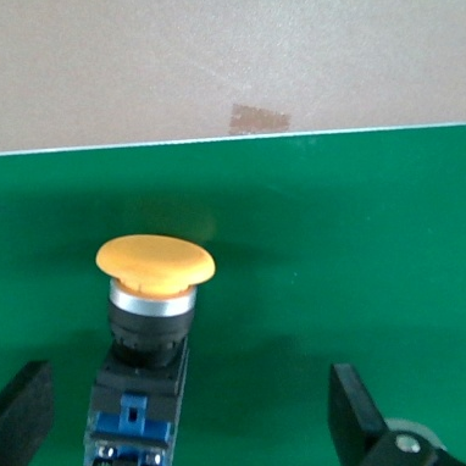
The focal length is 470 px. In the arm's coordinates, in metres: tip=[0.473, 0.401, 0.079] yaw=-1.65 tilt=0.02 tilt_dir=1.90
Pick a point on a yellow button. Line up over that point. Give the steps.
Yellow button: pixel (154, 326)
Where the gripper would land: (198, 354)
Error right in the image ≈ -0.012 m
Error up in the image ≈ 0.023 m
Image right, in the arm's axes = (cos(yaw), sin(yaw)) = (cos(-1.65), sin(-1.65)) = (-0.079, -0.997)
Image up, in the arm's axes = (-sin(yaw), cos(yaw)) = (0.997, -0.079)
Move = error right × image right + error up × image up = -0.012 × (-0.079, -0.997) + 0.023 × (0.997, -0.079) = (0.024, 0.010) m
New position = tip + move = (0.473, 0.401) + (0.024, 0.010) = (0.497, 0.411) m
Distance to move = √(0.024² + 0.010²) = 0.026 m
Lined up already (within 0.02 m)? 0.026 ≥ 0.02, so no
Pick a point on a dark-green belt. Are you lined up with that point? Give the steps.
Dark-green belt: pixel (382, 227)
Where the gripper would land: (198, 354)
Error right in the image ≈ 0.068 m
Error up in the image ≈ 0.049 m
Image right, in the arm's axes = (cos(yaw), sin(yaw)) = (cos(-1.65), sin(-1.65)) = (-0.079, -0.997)
Image up, in the arm's axes = (-sin(yaw), cos(yaw)) = (0.997, -0.079)
Move = error right × image right + error up × image up = 0.068 × (-0.079, -0.997) + 0.049 × (0.997, -0.079) = (0.043, -0.072) m
New position = tip + move = (0.473, 0.401) + (0.043, -0.072) = (0.516, 0.329) m
Distance to move = √(0.043² + (-0.072)²) = 0.084 m
Lined up (within 0.02 m)? 0.084 ≥ 0.02, so no
